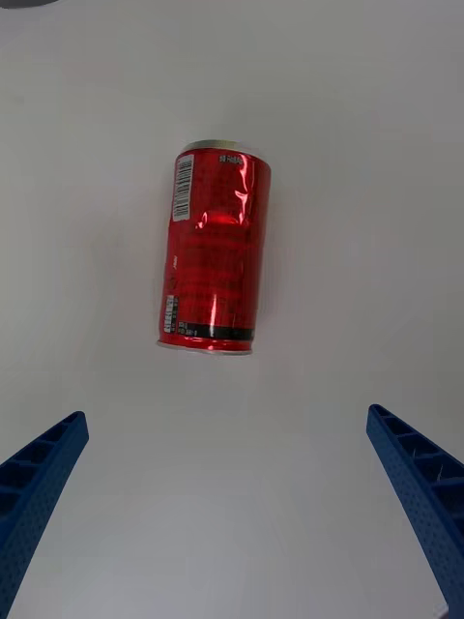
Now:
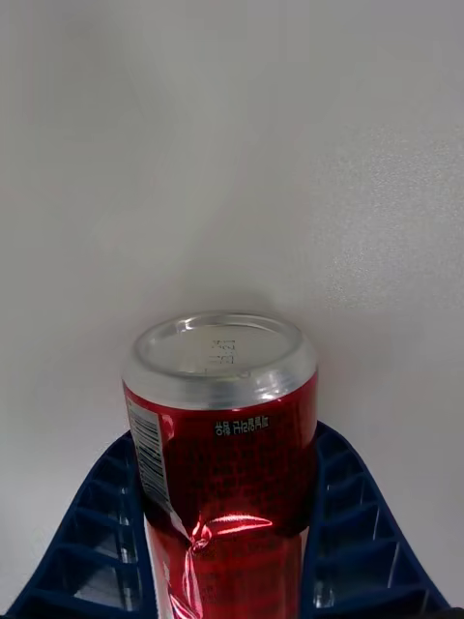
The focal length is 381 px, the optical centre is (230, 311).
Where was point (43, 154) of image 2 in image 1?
[113, 104]
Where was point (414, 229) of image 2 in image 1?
[303, 130]
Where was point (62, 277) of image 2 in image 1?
[116, 165]
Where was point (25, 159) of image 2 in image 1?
[103, 106]
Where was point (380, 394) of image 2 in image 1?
[298, 223]
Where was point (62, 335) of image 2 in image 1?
[113, 198]
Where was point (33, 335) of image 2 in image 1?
[96, 200]
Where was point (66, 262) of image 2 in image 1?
[119, 156]
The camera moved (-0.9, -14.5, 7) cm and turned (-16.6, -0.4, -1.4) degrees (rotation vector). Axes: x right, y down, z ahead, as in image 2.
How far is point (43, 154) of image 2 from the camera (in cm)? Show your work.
Same point in image 1: (113, 104)
Lens distortion: small
Corrected for the turn = (113, 104) rotated by (16.6, 0.4, 1.4) degrees = (95, -75)
Disparity in y = -75 - 154 = -229 px
Pixels from centre = -75 - 311 = -386 px
Depth = (focal length * move down - pixels from centre * move ahead) / disparity = (381 * (-14.5) - (-386) * 7) / (-229) = (-5524.5 - (-2702)) / (-229) = -2822.5 / (-229) = 12.3 cm
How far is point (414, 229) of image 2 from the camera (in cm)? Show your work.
Same point in image 1: (303, 130)
Lens distortion: small
Corrected for the turn = (303, 130) rotated by (16.6, 0.4, 1.4) degrees = (329, -30)
Disparity in y = -30 - 229 = -259 px
Pixels from centre = -30 - 311 = -341 px
Depth = (focal length * move down - pixels from centre * move ahead) / disparity = (381 * (-14.5) - (-341) * 7) / (-259) = (-5524.5 - (-2387)) / (-259) = -3137.5 / (-259) = 12.1 cm
